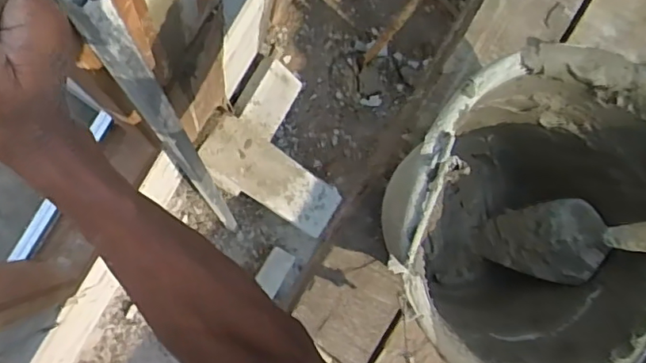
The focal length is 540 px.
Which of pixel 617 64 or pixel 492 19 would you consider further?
pixel 492 19

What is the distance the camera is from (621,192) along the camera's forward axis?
22.76 inches

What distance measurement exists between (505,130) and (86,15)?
46.6 centimetres

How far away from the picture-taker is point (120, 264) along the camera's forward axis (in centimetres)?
36.1

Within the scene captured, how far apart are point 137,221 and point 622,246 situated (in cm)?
42.8

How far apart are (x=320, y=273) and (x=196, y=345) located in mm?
272

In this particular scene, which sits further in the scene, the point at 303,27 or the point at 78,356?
the point at 303,27

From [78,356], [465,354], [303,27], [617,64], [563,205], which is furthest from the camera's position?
[303,27]

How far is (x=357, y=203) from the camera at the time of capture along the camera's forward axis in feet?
2.21

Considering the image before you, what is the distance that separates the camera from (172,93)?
49.61 inches

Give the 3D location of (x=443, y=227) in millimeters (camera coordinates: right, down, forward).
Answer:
(140, 55, 650)

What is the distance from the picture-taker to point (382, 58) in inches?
106.84

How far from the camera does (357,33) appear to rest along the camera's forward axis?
9.130ft

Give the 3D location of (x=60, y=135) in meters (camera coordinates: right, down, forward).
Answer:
(-0.158, -0.028, 0.318)

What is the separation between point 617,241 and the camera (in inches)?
20.08

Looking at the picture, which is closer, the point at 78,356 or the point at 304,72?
the point at 78,356

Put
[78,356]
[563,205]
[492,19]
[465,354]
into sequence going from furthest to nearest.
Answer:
[78,356] → [492,19] → [563,205] → [465,354]

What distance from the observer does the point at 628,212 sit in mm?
590

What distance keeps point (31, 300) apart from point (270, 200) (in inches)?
45.92

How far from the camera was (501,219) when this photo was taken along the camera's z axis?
636mm

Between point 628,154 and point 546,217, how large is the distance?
0.10 metres

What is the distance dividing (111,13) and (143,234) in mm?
316

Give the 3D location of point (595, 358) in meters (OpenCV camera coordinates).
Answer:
(0.232, 0.152, 0.479)
